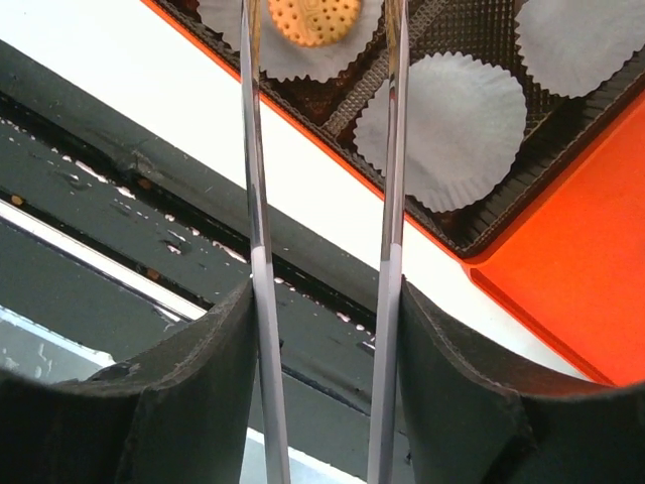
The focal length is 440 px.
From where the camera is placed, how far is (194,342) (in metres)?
0.094

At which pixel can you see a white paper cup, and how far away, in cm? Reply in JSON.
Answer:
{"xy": [304, 64], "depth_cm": 23.0}

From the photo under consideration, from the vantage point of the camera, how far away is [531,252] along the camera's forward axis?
0.285m

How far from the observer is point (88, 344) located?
12.05 inches

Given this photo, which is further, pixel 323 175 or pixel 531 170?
pixel 323 175

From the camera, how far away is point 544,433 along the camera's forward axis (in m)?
0.047

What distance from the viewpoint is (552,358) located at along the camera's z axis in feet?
1.056

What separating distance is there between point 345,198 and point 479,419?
0.221m

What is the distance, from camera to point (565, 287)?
295 millimetres

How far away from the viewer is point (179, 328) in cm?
30.1

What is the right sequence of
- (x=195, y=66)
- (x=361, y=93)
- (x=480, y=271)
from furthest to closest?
(x=480, y=271) → (x=195, y=66) → (x=361, y=93)

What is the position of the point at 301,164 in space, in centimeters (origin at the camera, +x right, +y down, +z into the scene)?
(-1.3, -4.8, 26.9)

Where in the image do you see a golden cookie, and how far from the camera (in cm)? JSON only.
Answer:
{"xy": [314, 21], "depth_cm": 22.6}

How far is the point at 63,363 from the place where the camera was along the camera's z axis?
0.311 meters

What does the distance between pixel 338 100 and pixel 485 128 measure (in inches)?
3.41

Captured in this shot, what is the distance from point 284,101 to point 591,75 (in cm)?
16.6

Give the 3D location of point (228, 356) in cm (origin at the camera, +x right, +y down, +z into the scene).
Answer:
(-2.0, 2.5, 9.5)

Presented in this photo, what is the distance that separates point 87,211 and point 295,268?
0.451 ft

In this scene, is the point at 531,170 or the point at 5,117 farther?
the point at 5,117
